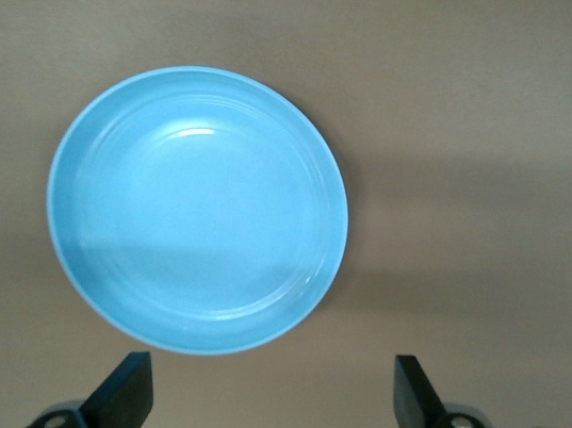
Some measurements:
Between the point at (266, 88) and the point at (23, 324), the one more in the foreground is the point at (266, 88).
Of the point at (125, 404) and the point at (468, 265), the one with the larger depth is the point at (468, 265).
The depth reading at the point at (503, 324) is 0.313 m.
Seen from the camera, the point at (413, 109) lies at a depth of 0.277 m.
